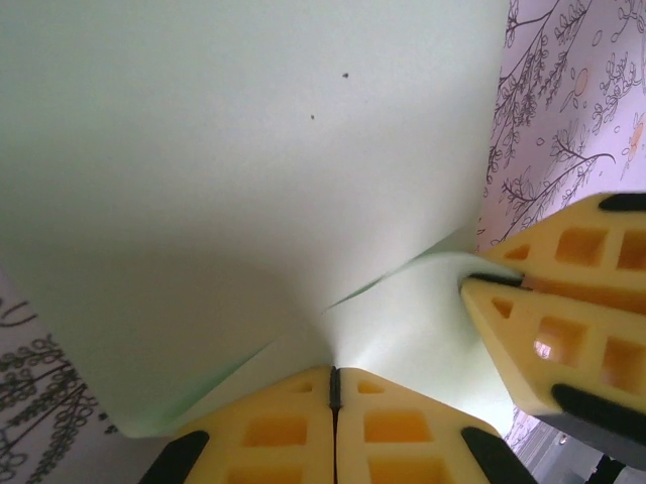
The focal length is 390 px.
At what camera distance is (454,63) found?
85 millimetres

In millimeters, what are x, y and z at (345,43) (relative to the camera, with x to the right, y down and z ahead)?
(3, -33, 66)

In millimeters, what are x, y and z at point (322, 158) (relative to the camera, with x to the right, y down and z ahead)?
(-1, -15, 71)

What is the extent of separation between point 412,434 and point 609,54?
0.15m

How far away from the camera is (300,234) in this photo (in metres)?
0.07

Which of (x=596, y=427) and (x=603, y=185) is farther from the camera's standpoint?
(x=603, y=185)

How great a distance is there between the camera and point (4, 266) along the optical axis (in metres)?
0.05

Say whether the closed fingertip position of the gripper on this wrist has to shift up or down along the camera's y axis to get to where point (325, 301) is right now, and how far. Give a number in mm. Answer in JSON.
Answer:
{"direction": "up", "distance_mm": 22}

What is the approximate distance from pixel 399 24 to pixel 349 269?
0.05m

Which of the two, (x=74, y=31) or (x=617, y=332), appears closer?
(x=74, y=31)

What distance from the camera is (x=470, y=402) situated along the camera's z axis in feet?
0.49

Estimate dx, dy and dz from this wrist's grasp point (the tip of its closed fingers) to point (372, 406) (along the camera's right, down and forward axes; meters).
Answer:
(0.007, -0.005, -0.023)

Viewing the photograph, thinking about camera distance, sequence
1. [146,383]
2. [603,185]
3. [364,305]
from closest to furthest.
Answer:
[146,383] < [364,305] < [603,185]

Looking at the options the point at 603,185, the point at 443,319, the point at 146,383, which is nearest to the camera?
the point at 146,383

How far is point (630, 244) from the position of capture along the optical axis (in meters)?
0.09

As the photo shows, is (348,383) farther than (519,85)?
No

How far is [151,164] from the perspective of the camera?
5.3 centimetres

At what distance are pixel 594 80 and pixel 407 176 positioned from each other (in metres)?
0.10

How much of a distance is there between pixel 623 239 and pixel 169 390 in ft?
0.34

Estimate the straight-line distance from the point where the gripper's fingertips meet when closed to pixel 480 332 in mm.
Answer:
45

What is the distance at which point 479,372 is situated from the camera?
0.480 ft

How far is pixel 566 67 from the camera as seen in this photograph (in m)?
0.12

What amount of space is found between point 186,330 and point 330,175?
3.7cm

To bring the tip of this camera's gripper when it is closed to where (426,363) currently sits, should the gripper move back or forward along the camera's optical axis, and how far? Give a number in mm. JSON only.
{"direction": "forward", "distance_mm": 26}

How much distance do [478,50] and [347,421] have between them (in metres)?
0.08

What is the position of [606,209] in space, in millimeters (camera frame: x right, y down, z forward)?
(70, -8, 97)

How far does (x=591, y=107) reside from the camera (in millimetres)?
146
